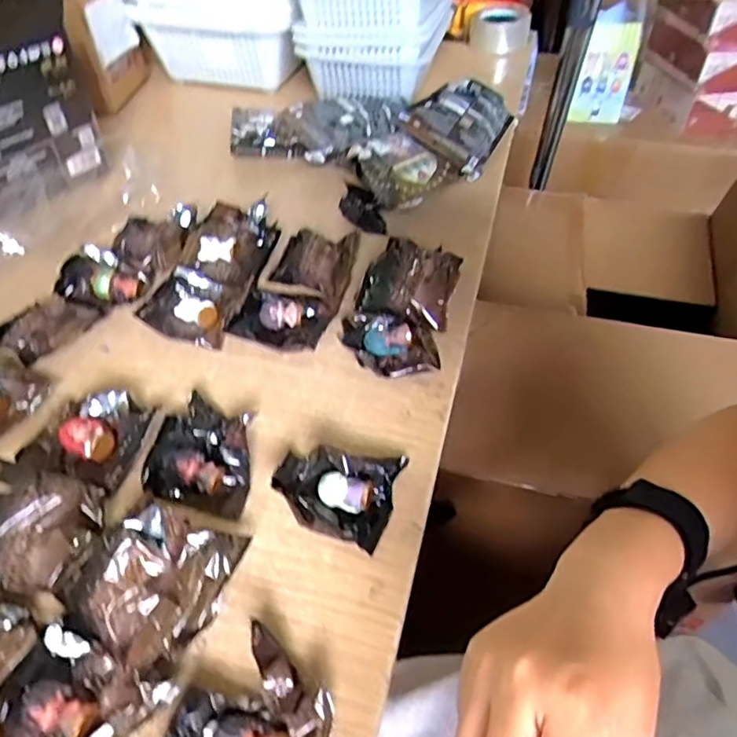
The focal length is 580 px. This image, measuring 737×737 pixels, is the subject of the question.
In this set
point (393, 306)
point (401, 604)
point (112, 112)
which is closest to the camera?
point (401, 604)

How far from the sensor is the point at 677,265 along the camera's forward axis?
42.66 inches

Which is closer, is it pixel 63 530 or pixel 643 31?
pixel 63 530

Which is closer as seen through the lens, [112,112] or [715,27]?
[112,112]

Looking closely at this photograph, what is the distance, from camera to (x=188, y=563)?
0.344m

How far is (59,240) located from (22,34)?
209 mm

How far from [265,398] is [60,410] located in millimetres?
163

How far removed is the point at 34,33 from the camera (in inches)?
24.33

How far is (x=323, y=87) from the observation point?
885 mm

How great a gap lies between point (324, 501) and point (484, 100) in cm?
64.6

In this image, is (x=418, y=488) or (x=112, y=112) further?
(x=112, y=112)

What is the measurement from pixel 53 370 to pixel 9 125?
31.3 cm

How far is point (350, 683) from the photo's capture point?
13.59 inches

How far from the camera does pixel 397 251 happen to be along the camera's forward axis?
0.571 metres

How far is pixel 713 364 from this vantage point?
662 millimetres

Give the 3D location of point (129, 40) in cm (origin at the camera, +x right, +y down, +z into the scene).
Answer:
(-37.4, -51.3, 91.5)

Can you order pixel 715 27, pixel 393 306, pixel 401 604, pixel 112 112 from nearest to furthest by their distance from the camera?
pixel 401 604, pixel 393 306, pixel 112 112, pixel 715 27

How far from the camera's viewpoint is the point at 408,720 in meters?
0.427

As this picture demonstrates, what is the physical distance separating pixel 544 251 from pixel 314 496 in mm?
853

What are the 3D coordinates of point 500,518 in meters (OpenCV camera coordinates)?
(0.155, 0.176, 0.684)

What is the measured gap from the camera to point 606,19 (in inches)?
45.13

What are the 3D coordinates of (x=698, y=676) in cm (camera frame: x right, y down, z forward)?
(26.0, 24.2, 45.9)

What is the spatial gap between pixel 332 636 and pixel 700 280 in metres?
1.012
